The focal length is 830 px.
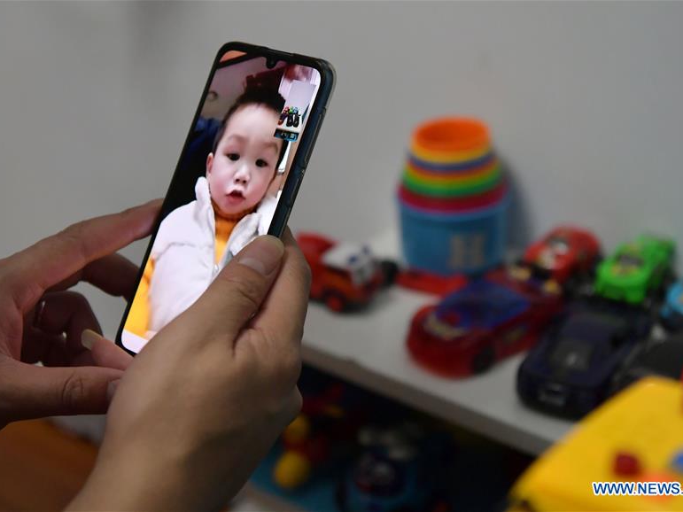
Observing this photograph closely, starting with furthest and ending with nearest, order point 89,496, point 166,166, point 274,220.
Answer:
point 166,166, point 274,220, point 89,496

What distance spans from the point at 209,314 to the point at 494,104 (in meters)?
0.48

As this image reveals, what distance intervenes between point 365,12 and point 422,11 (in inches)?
2.6

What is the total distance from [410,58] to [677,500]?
1.56 feet

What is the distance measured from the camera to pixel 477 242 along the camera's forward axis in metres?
0.74

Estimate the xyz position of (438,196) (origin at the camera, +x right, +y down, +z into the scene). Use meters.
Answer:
(0.09, -0.05, 0.73)

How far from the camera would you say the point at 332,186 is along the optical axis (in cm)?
73

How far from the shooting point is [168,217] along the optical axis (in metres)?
0.42

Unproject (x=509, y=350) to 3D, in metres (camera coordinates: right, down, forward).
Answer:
(0.14, 0.08, 0.68)

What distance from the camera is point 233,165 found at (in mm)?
401

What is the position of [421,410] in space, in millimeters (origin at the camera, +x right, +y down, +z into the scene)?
(70, 136, 734)

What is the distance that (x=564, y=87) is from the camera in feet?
2.30

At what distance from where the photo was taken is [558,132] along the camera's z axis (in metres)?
0.72

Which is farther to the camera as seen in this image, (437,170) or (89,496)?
(437,170)

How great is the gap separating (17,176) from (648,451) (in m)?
0.41

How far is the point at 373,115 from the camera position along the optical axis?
745mm

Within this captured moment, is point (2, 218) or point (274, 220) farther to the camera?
point (2, 218)

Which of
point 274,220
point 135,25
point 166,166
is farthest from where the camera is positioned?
point 135,25

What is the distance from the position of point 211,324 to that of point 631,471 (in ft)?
0.62

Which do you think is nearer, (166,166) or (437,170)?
(166,166)

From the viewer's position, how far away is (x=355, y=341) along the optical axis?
2.33 feet

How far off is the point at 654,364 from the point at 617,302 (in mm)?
123

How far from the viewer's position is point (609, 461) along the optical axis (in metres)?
0.37
